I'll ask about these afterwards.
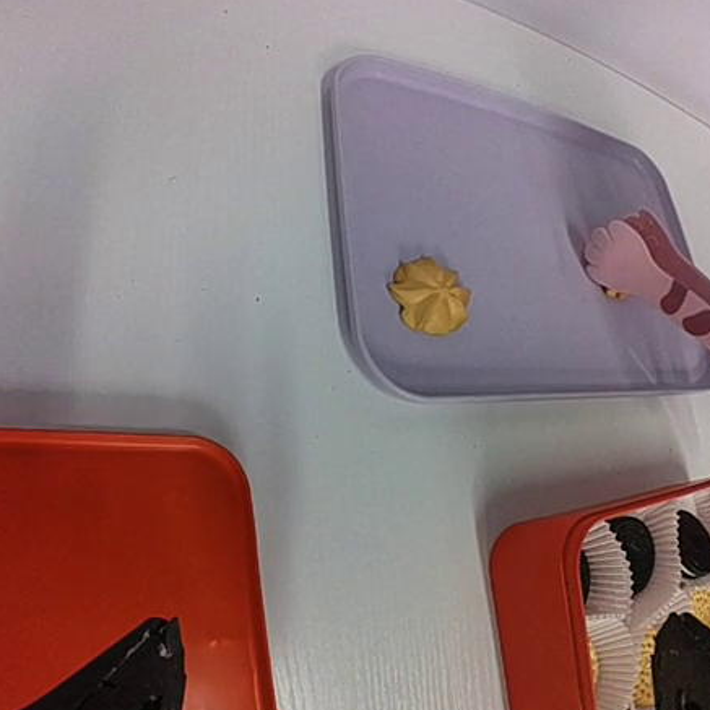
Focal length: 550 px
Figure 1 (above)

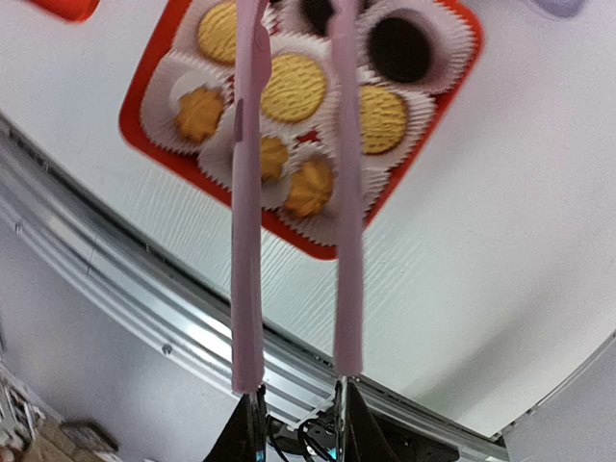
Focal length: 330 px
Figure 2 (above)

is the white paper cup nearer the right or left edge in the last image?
Left
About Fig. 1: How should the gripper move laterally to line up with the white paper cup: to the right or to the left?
Right
